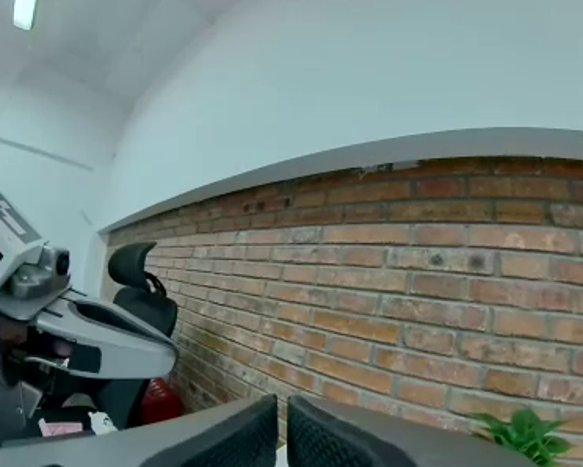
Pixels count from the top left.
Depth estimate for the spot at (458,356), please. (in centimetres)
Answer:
about 40 cm
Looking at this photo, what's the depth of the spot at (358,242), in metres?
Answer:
about 0.63 m
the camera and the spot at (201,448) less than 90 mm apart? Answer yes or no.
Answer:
yes
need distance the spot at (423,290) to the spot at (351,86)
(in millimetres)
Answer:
about 546 mm
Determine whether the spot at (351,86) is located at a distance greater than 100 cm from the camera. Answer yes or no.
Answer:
no
